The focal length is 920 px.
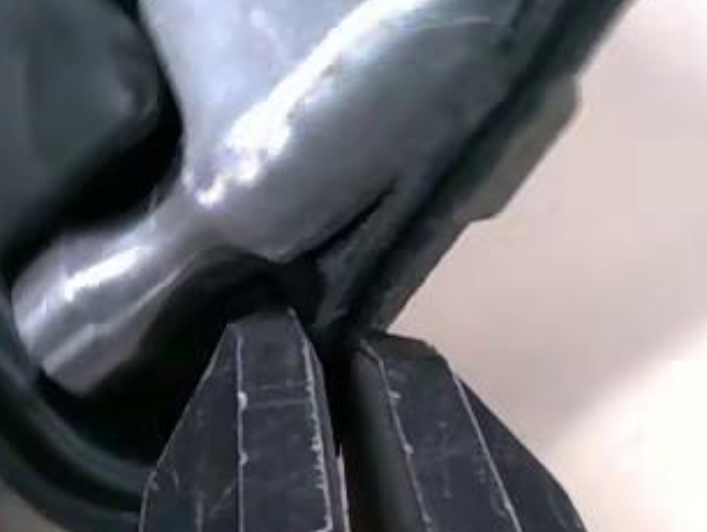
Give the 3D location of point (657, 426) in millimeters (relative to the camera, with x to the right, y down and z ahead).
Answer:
(50, 27, 155)

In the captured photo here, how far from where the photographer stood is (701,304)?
167 millimetres

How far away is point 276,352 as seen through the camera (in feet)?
0.297

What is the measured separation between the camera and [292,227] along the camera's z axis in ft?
0.315

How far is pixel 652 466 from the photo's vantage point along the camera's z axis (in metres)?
0.152

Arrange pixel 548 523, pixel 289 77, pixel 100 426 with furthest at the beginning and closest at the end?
pixel 100 426
pixel 289 77
pixel 548 523

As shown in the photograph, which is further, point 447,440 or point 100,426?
point 100,426

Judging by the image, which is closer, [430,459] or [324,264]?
[430,459]

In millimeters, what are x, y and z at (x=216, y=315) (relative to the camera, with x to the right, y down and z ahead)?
(-16, 6, 107)

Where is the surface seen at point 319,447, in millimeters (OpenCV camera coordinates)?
(-3, 14, 72)

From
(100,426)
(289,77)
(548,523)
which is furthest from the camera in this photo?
(100,426)

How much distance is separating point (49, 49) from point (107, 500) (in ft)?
0.182

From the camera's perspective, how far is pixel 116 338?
0.348ft

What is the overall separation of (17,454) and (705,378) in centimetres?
11.3

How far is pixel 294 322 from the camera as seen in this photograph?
0.322 ft

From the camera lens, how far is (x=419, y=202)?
0.313 feet

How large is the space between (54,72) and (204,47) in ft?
0.066

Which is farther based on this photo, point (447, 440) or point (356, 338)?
point (356, 338)

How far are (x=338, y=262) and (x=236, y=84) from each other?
2.2 centimetres

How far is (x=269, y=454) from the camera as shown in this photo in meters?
0.071

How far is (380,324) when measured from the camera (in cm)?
10.5

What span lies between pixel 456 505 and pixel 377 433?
0.54 inches

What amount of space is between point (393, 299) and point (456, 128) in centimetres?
2.1
